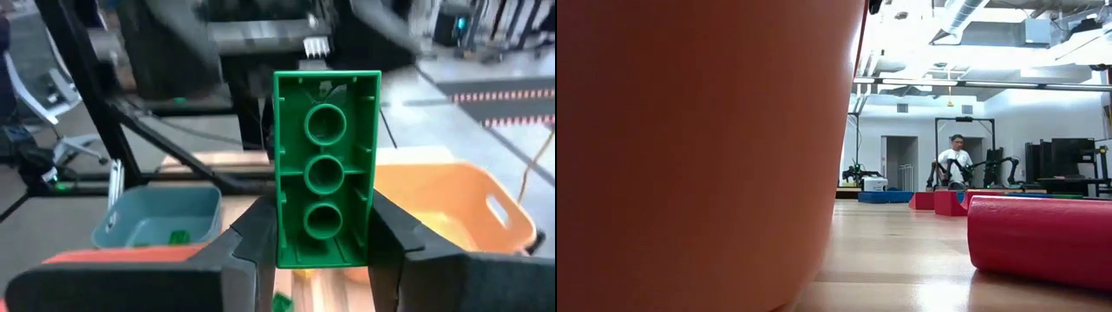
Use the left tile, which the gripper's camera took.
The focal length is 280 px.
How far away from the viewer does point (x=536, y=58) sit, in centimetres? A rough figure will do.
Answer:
Estimated at 382 centimetres.
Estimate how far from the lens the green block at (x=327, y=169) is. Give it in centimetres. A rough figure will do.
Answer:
The green block at (x=327, y=169) sits about 9 centimetres away.
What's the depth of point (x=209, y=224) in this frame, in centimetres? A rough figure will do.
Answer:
58 centimetres, roughly.
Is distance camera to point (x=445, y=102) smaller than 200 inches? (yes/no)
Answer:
yes
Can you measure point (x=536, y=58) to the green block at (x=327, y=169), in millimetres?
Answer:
approx 5290 millimetres
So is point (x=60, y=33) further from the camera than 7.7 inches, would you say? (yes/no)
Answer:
yes
